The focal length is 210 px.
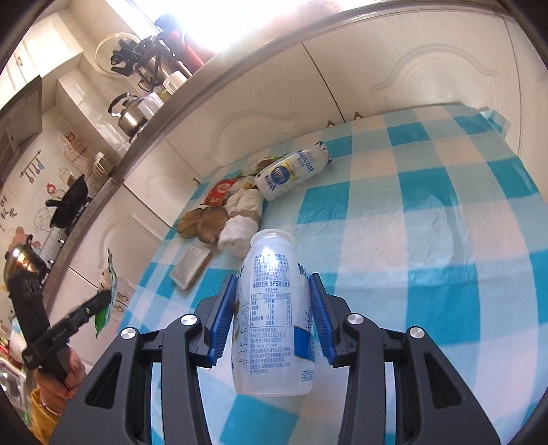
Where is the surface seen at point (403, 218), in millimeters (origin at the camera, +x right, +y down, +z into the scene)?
(109, -7, 156)

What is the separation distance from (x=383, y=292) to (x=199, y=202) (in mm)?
398

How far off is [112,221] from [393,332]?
91.4 cm

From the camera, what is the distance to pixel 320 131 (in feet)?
1.126

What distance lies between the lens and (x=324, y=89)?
0.952 ft

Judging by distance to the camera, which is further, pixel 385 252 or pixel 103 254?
pixel 103 254

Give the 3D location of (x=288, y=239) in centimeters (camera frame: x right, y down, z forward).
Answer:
(0.8, 0.8, 12.9)

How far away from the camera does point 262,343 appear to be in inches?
3.17

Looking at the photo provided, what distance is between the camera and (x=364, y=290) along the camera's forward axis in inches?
5.47

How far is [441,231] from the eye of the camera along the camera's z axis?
0.419 ft

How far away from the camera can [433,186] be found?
15.5 cm

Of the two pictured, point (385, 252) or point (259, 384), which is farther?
point (385, 252)

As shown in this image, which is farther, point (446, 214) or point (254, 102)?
point (254, 102)

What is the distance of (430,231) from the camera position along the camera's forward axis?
0.134m

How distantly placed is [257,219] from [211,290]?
0.098 m

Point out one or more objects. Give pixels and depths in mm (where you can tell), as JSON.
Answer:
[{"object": "flat clear packet", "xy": [190, 267]}, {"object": "rolled white paper wad", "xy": [240, 219], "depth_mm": 228}, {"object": "white plastic drink bottle", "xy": [274, 308], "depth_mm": 91}, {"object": "red wrapper", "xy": [219, 192], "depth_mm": 358}]

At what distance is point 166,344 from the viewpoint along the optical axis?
5.8 centimetres

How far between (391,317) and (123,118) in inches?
43.13
